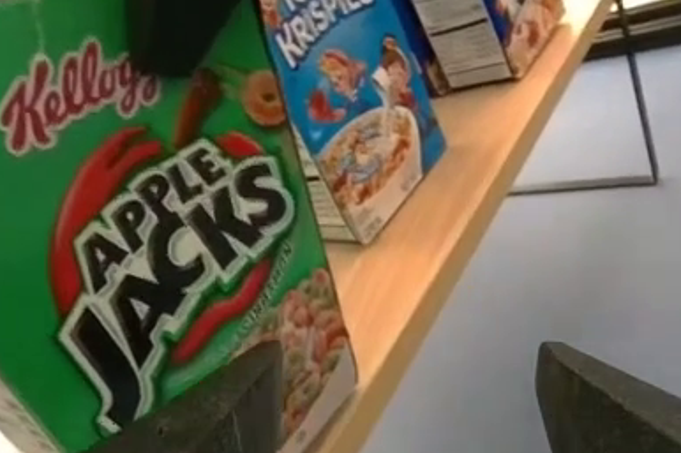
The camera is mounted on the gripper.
Q: Which side of centre would the box at column 69, row 222 appear on in a copy of this photo wrongly mirrored left-to-right once, right or left?
A: Right
Q: Facing the same way as the lens, would the box at column 69, row 222 be off to your left or right?
A: Left
